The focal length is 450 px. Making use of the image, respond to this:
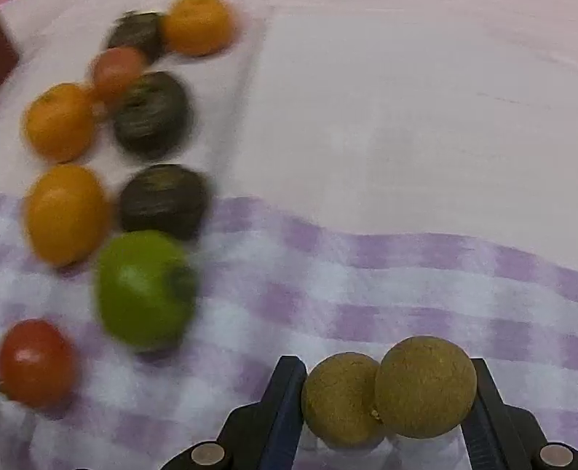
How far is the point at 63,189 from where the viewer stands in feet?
0.507

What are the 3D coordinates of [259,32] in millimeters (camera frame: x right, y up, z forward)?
(-20, 110, 230)

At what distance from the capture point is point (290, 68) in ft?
0.656

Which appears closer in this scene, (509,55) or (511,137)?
(511,137)

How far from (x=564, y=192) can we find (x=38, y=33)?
377mm

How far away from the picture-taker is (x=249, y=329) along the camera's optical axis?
137 mm

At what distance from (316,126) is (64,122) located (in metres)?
0.117

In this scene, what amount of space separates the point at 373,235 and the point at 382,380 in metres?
0.068

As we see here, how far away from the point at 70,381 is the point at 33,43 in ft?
0.929

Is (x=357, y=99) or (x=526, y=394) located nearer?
(x=526, y=394)

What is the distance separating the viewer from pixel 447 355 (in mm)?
92

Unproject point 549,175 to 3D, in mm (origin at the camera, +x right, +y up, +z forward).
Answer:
(102, 25, 156)

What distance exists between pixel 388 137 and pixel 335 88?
0.037 m

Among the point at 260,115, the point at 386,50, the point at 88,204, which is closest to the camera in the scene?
the point at 88,204

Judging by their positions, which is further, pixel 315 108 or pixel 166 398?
pixel 315 108

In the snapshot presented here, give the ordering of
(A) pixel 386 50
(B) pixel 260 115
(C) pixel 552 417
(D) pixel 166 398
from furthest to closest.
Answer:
(A) pixel 386 50 > (B) pixel 260 115 > (D) pixel 166 398 > (C) pixel 552 417

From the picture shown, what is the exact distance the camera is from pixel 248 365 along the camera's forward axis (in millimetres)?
133

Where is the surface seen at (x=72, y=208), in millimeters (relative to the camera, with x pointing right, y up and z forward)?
(-82, 10, 154)

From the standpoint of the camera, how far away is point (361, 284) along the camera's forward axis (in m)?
0.145

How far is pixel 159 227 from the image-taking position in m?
0.150

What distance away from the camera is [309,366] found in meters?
0.135

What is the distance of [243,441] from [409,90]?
162 mm

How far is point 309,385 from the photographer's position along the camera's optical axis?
0.107 meters
